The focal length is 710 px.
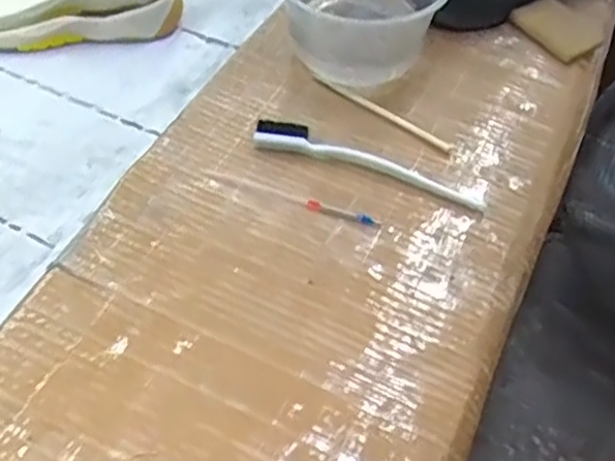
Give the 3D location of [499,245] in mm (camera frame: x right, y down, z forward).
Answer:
(128, 10, 475)

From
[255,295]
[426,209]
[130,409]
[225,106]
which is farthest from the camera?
[225,106]

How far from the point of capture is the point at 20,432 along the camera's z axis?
385mm

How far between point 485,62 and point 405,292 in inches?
9.75

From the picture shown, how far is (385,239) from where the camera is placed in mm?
470

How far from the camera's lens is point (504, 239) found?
478 mm

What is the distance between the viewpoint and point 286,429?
392 millimetres

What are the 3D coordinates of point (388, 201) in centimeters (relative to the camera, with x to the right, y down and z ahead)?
(5.5, -2.0, 48.8)

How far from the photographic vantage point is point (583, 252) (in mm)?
1259

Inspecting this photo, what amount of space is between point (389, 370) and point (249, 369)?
0.264 feet

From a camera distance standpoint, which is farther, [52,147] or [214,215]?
[52,147]

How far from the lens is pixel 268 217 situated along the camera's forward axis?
47.8 centimetres

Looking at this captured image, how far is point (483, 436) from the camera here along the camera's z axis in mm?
1126

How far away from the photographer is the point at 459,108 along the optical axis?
55.5cm

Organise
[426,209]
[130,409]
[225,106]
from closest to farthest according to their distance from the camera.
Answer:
[130,409], [426,209], [225,106]

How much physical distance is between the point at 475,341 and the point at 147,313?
7.73 inches

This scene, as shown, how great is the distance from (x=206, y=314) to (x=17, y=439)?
118mm

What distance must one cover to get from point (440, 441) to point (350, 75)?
0.287 metres

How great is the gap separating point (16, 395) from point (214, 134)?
220mm

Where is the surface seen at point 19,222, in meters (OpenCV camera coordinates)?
(-0.202, -0.006, 0.509)

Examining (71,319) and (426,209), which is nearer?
(71,319)

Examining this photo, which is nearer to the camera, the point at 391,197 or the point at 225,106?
the point at 391,197

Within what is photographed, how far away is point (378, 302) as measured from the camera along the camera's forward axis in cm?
44.5
